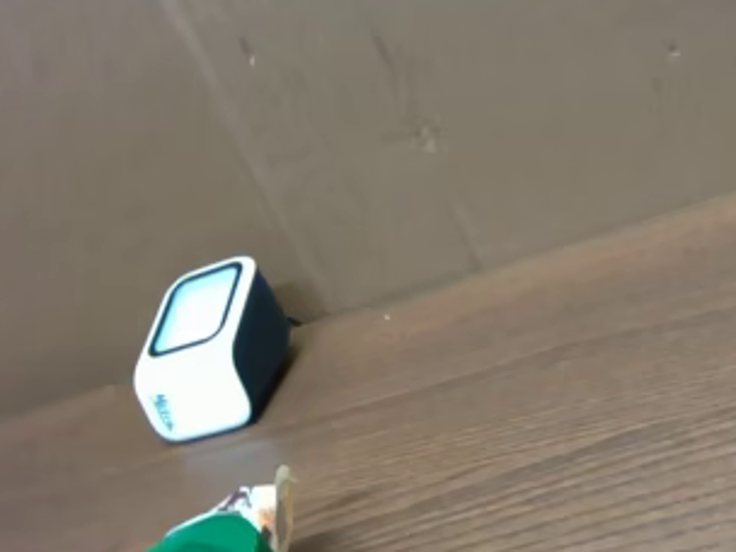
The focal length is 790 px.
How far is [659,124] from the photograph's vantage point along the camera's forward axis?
1.833ft

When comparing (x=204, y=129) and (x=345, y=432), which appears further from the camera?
(x=204, y=129)

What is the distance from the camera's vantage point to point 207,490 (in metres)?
0.535

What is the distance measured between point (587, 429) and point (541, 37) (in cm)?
29.6

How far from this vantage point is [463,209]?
633mm

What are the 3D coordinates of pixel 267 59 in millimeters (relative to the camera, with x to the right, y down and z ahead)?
(-73, -164, 622)

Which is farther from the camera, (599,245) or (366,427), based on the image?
(599,245)

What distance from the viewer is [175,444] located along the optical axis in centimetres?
62.1

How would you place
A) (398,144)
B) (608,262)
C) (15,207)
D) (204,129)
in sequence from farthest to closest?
(15,207) → (204,129) → (398,144) → (608,262)

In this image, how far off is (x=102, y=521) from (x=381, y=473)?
22.4 centimetres

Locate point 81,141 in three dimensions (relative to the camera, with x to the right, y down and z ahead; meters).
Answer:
(-0.236, -0.111, 0.701)

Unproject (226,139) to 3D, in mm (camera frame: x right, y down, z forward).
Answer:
(-111, -110, 663)

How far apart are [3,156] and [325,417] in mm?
390

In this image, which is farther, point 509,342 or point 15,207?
point 15,207

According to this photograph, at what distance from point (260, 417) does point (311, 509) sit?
15.1 cm

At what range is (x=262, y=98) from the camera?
63.8 cm

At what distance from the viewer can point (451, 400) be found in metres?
0.490

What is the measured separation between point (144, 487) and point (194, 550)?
0.282 metres

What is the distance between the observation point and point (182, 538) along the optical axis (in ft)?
1.065

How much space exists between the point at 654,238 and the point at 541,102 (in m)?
0.131

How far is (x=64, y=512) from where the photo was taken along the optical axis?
606 millimetres

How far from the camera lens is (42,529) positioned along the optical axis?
0.594m

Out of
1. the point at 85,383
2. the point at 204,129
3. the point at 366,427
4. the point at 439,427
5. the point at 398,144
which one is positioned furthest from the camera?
the point at 85,383
